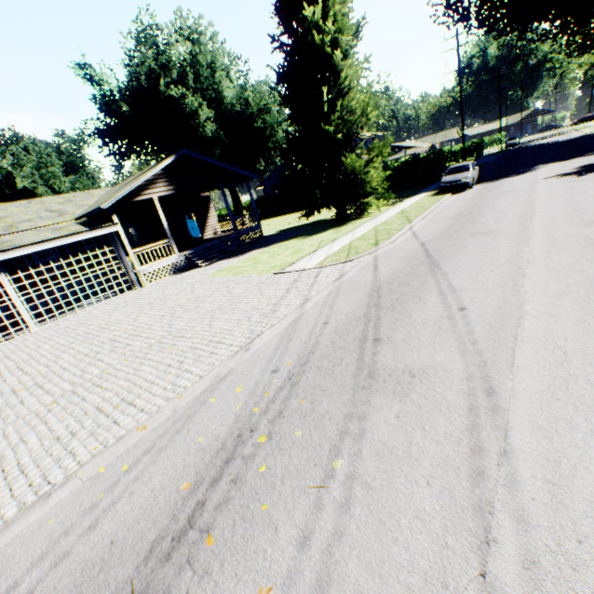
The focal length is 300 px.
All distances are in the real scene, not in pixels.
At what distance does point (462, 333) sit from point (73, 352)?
1067 cm

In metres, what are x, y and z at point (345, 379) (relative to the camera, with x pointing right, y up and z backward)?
(0.76, -1.28, -4.61)

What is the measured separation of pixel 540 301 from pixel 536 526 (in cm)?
417

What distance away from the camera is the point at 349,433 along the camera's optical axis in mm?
3631

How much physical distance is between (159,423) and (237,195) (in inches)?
1534

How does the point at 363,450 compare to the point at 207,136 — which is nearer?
the point at 363,450

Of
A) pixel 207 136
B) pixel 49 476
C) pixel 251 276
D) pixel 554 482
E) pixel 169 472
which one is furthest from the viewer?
pixel 207 136

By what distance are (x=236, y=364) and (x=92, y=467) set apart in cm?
261

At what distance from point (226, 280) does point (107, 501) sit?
9.98 m

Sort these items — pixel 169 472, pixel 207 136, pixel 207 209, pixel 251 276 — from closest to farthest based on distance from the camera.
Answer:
pixel 169 472, pixel 251 276, pixel 207 209, pixel 207 136

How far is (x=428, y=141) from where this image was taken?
73.8 metres

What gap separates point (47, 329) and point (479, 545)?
54.3 ft

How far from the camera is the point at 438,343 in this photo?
488 cm

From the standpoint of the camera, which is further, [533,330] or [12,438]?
[12,438]

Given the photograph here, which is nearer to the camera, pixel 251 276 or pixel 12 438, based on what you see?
pixel 12 438

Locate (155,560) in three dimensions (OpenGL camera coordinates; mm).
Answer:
(-1331, -2490, -2810)

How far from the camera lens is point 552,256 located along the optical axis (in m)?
6.84

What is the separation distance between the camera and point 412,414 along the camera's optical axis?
365 cm

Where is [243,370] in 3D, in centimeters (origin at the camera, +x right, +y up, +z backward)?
(-101, -138, -563)

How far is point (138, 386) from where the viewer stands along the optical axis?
596 centimetres

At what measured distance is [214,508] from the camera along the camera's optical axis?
315cm

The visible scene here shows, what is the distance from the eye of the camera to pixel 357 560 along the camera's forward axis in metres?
2.42

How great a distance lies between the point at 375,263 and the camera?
980cm
